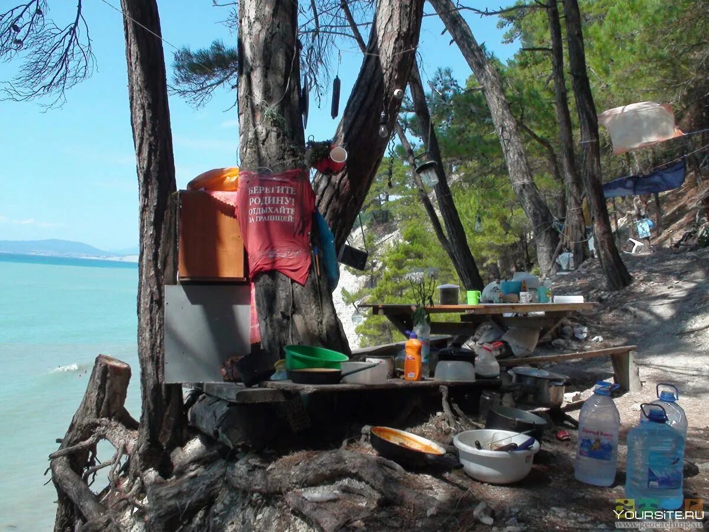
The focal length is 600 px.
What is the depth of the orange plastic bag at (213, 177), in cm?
432.8
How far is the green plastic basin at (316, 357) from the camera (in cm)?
353.5
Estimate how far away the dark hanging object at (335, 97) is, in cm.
510.9
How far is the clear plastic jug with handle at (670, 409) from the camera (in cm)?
317.2
